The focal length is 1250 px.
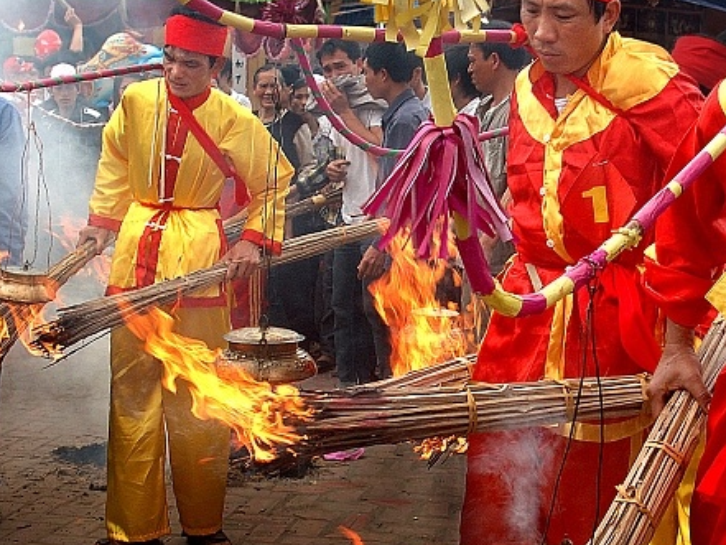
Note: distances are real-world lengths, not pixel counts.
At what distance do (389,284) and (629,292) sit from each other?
3855 mm

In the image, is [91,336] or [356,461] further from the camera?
[356,461]

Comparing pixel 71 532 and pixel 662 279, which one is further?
pixel 71 532

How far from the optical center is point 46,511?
227 inches

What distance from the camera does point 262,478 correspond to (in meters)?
6.31

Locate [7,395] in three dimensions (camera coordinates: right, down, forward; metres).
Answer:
(-2.32, 0.81, 8.33)

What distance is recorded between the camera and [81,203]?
10.4m

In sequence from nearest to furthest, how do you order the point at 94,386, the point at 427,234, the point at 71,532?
the point at 427,234
the point at 71,532
the point at 94,386

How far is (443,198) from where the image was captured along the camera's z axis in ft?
6.82

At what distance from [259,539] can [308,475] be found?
1.04 m

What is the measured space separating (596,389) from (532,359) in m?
0.24

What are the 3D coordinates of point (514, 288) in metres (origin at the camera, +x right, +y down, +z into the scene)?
(0.43, 0.05, 3.54)

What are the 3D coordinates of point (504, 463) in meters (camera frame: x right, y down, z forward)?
(0.39, 0.53, 3.42)

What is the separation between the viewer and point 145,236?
5061 mm

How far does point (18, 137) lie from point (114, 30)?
7765 mm

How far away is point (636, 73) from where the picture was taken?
3386 millimetres

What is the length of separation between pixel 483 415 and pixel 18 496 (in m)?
3.55

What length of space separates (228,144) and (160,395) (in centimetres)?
106

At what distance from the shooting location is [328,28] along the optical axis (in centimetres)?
264

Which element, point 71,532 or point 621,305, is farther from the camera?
point 71,532

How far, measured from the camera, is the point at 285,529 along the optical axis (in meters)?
5.55

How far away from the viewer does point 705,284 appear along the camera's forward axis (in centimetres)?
269

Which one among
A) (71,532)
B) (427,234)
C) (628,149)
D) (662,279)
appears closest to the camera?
(427,234)
